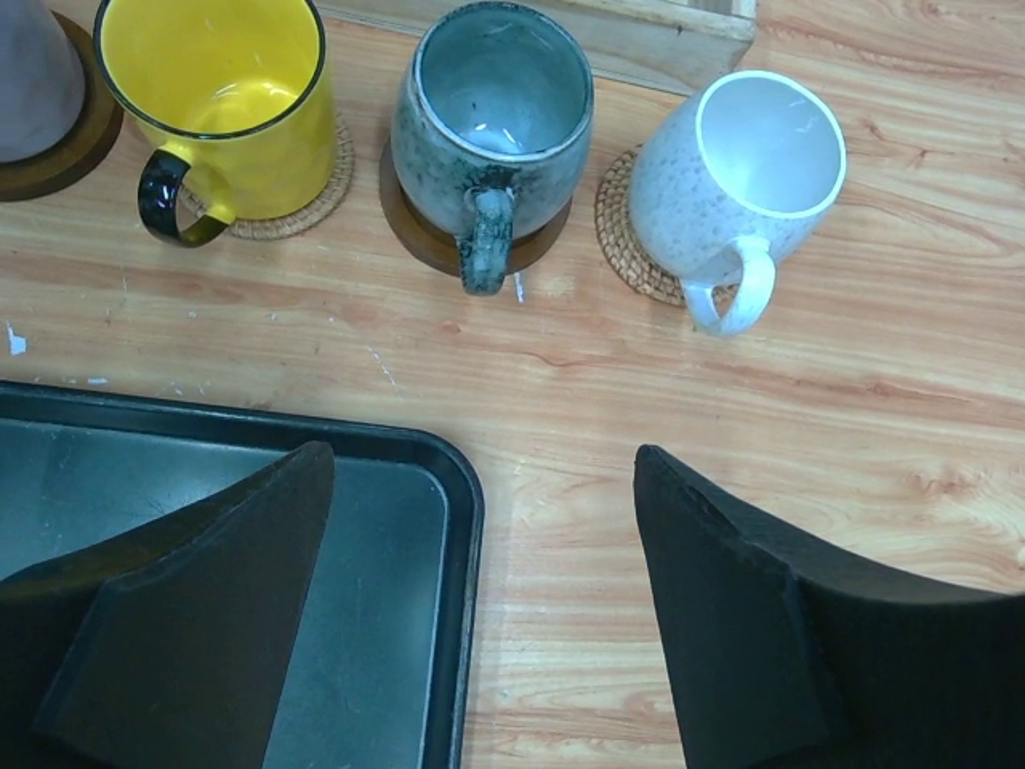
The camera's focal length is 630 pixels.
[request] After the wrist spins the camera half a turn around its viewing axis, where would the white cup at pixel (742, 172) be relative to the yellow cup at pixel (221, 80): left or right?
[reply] left
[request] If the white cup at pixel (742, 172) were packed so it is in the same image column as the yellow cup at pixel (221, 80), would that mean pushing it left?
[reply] yes
